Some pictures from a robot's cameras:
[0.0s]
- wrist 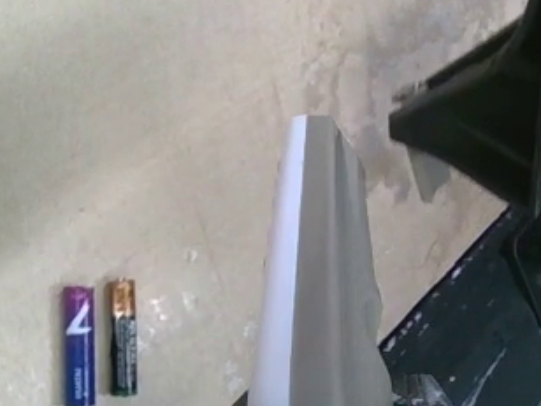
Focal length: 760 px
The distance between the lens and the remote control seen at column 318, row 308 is 0.12 meters.
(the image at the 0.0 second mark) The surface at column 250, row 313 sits 0.33 meters from the camera.
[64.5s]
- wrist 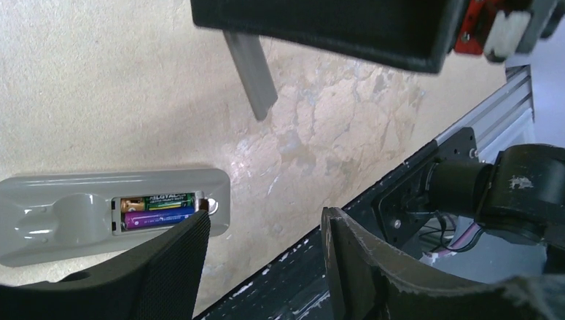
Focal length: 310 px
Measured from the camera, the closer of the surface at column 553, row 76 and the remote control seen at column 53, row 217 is the remote control seen at column 53, row 217.
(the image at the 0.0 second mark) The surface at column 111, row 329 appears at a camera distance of 0.29 meters.
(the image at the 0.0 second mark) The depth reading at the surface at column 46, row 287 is 0.28 meters.
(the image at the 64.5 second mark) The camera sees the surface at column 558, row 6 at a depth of 0.06 meters.
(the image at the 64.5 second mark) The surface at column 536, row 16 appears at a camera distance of 0.06 meters.
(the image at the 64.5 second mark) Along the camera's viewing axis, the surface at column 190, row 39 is 0.22 meters out.
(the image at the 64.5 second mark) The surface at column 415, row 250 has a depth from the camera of 0.38 meters.
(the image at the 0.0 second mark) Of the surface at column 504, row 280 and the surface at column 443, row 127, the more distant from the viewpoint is the surface at column 504, row 280.
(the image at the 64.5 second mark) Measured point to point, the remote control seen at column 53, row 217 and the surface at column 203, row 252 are 0.10 meters apart.
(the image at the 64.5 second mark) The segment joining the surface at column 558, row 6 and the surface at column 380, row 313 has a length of 0.08 meters.
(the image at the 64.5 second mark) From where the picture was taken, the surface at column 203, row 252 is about 0.14 meters away.
